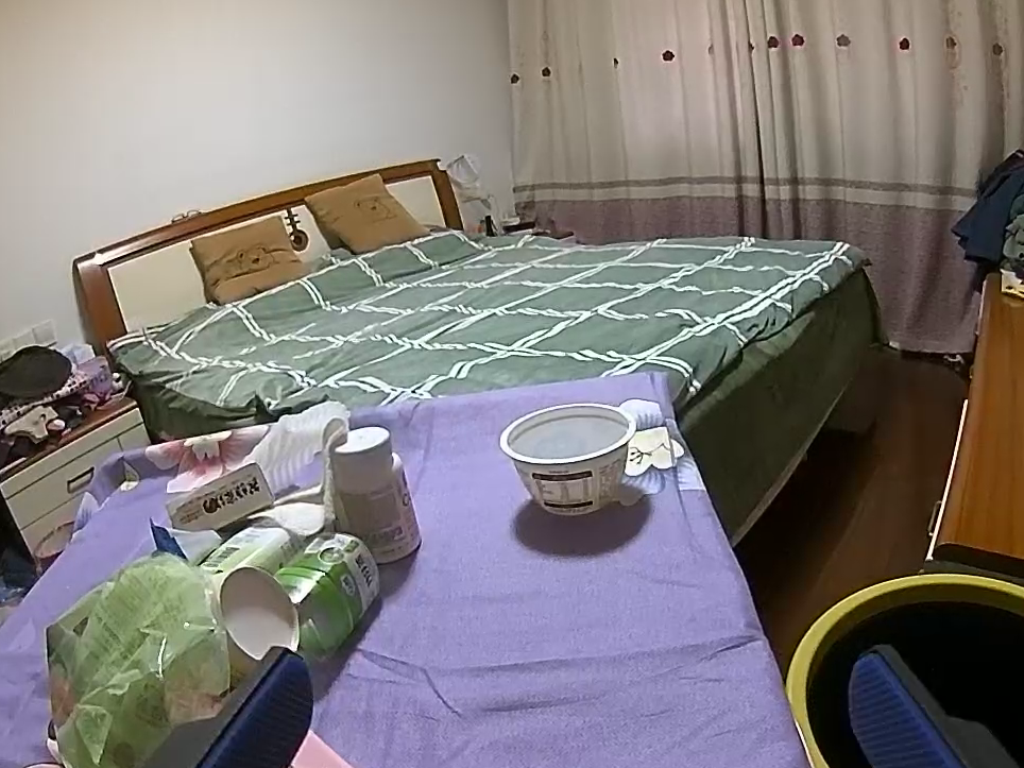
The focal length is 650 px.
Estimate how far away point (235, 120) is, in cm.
221.3
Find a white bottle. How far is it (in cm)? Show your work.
Location: (374, 496)
Edge pixels: (351, 430), (386, 563)
Size in the image = sqrt((386 - 351)^2 + (563 - 430)^2) = 138 px
Real size ≈ 9.2 cm
Depth = focal length * real size / size in the image = 650 * 9.2 / 138 = 43.3 cm
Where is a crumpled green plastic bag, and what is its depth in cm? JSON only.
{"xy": [135, 650], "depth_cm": 23.4}
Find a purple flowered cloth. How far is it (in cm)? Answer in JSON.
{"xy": [586, 629], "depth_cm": 35.1}
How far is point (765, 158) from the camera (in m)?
2.783
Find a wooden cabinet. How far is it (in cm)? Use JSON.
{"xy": [1022, 448], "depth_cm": 79.1}
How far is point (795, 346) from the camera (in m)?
1.487
